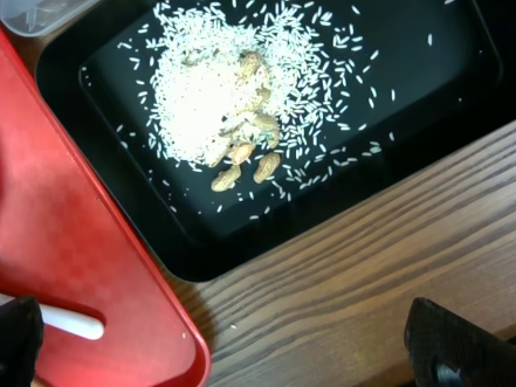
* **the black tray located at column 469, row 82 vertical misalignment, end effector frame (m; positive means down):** -0.024
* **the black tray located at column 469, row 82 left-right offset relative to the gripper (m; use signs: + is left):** -0.162
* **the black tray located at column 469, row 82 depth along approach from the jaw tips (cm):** 18.2
